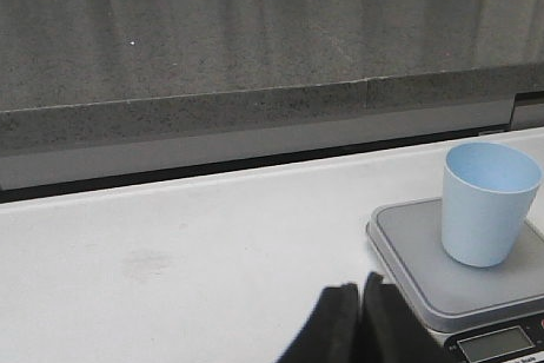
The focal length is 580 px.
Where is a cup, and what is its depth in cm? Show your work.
Location: (492, 180)
Opposite edges: (462, 261), (501, 145)
Size in the image = √((501 - 462)² + (261 - 145)²) = 122 px
Actual size ≈ 10.0 cm
Distance = focal length × actual size / size in the image = 580 × 10.0 / 122 = 47.5 cm
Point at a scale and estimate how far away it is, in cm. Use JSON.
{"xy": [516, 322], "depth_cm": 44.7}
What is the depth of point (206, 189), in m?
0.606
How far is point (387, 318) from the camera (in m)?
0.103
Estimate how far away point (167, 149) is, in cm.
60.1
